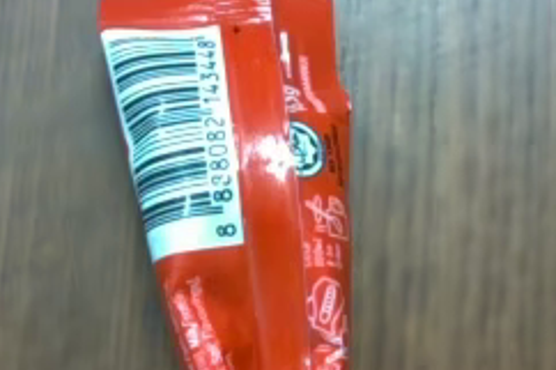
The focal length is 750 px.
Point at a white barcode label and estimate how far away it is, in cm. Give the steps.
Position in the image: (168, 72)
Edge pixels: (160, 31), (204, 250)
Apparent size = √((204 − 160)² + (250 − 31)²) = 223 px
Actual size ≈ 3.0 cm
Distance = focal length × actual size ÷ apparent size = 750 × 3.0 ÷ 223 = 10.1 cm
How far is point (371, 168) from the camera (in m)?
0.109
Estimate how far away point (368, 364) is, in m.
0.105
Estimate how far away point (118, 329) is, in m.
0.106
